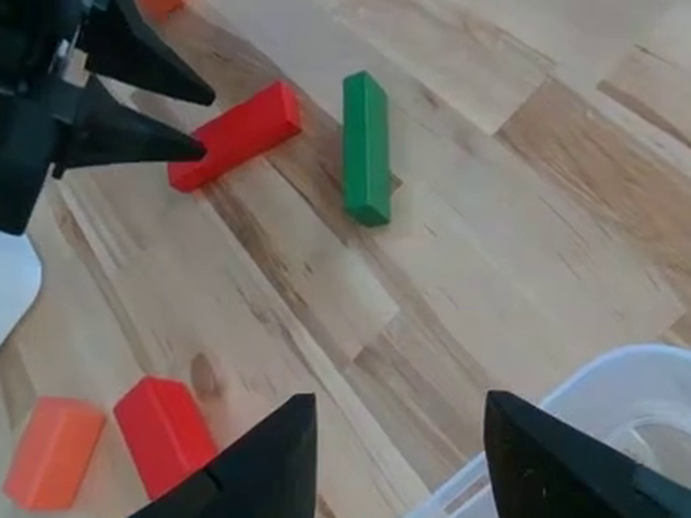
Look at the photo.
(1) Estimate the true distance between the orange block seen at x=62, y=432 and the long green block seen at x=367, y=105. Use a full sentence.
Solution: The actual distance between the orange block seen at x=62, y=432 and the long green block seen at x=367, y=105 is close to 0.252 m.
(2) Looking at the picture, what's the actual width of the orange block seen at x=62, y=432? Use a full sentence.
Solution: A grasp on the orange block seen at x=62, y=432 requires a jaw opening of about 0.040 m.
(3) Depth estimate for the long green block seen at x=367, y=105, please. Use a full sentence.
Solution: From the lens, the long green block seen at x=367, y=105 is about 0.295 m away.
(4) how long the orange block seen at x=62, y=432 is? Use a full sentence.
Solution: End to end, the orange block seen at x=62, y=432 spans about 0.067 m.
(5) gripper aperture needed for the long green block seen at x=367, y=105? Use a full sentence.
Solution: A gripper closing on the long green block seen at x=367, y=105 needs an opening of about 0.023 m.
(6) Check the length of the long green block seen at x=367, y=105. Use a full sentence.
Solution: The real-world length of the long green block seen at x=367, y=105 comes to approximately 0.078 m.
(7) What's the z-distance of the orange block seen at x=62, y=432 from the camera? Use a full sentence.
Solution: In camera coordinates, the orange block seen at x=62, y=432 has a depth of 0.341 m.
